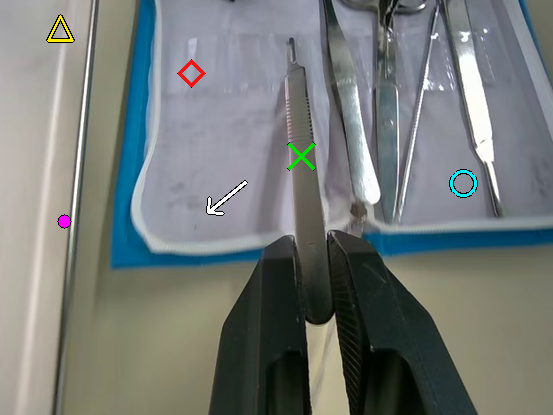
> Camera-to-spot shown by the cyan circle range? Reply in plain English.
Approximately 13.6 cm.
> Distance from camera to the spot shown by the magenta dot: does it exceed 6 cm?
Yes.
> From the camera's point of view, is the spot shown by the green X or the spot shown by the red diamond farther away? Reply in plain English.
The spot shown by the red diamond is more distant.
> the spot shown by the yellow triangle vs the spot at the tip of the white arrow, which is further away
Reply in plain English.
Probably the spot shown by the yellow triangle.
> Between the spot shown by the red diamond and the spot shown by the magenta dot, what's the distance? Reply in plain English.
It's about 7.9 cm.
